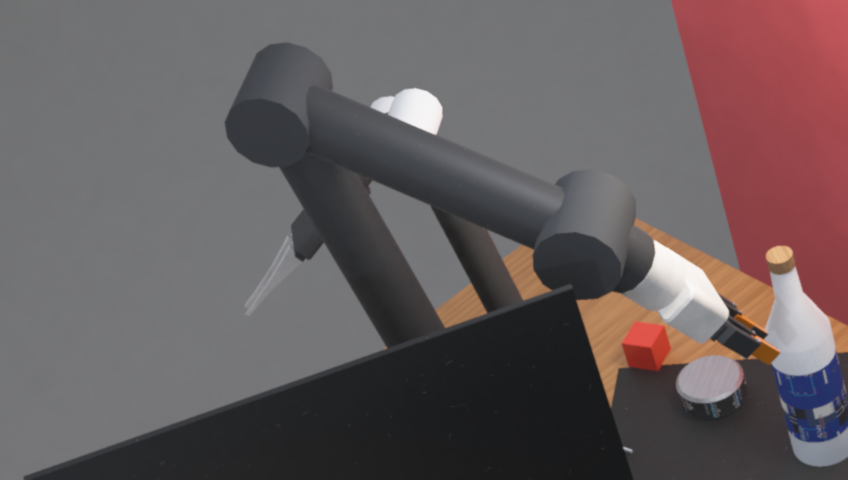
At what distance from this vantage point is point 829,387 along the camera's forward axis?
2.515 m

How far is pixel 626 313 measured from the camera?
290.2 centimetres

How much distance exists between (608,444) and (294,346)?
7.528 ft

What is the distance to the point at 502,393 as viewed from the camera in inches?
87.65

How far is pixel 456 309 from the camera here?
300.9cm

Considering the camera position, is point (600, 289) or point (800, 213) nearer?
point (600, 289)

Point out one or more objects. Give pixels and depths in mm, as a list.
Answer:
- bottle (806, 368): 2489 mm

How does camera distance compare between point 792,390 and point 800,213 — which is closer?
point 792,390

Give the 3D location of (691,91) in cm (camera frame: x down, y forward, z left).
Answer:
(-33.0, 484.1, -59.5)

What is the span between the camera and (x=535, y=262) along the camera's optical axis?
2.246 metres

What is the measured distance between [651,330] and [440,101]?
2356 millimetres

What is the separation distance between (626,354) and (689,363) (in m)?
0.098

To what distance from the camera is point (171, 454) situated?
2.191 metres

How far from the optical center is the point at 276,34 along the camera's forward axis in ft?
18.185

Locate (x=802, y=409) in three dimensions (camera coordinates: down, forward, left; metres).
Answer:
(0.197, 2.532, -0.440)

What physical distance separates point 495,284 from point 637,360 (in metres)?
0.312

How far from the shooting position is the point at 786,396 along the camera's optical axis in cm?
253.4

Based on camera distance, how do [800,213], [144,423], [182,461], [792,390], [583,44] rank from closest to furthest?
[182,461], [792,390], [800,213], [144,423], [583,44]
